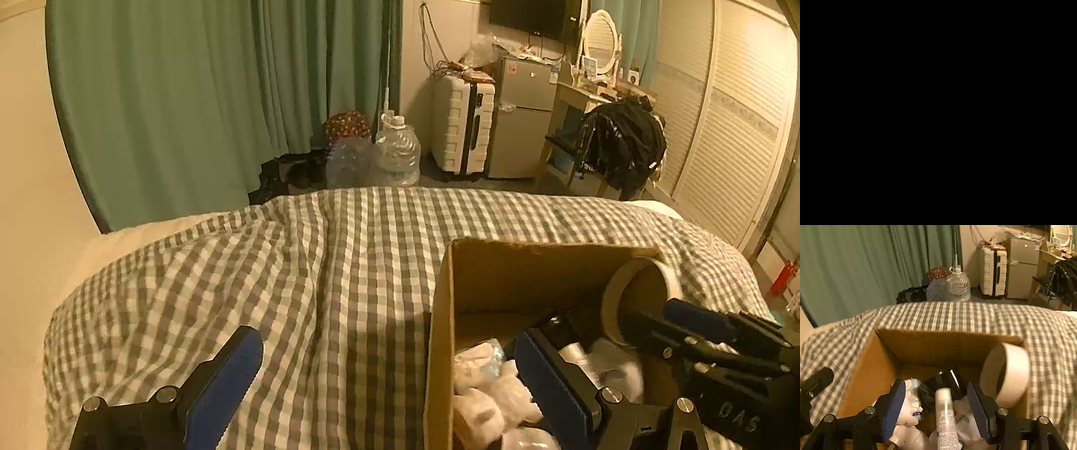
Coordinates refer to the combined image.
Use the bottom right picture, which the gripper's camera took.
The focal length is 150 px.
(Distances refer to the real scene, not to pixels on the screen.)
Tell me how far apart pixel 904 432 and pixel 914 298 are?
181.4cm

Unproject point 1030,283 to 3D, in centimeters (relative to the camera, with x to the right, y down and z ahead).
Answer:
(113.0, -67.6, 145.3)

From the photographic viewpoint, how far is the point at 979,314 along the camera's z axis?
34.6 cm

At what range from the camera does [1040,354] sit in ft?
0.754

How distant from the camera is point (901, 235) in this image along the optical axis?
61.67 inches

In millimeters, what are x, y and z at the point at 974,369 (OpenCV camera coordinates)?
(62, 54, 239)

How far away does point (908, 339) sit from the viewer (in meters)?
0.211

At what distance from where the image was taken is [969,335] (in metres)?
0.178

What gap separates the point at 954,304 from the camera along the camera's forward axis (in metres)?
0.399

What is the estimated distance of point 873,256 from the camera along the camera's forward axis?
4.094 feet

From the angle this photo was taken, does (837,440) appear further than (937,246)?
No

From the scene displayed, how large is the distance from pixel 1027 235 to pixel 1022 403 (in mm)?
2151

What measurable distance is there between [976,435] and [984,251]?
1617mm

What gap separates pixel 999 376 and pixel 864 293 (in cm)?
128.0

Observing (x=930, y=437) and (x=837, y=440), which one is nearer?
(x=837, y=440)

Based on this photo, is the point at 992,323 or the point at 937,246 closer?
the point at 992,323

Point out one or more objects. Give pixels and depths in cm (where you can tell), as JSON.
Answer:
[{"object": "white tube", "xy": [947, 432]}, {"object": "open cardboard box", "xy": [870, 366], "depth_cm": 20.1}, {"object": "white tape roll", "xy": [1008, 373], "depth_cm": 12.6}]

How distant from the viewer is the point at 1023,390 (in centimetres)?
12.5
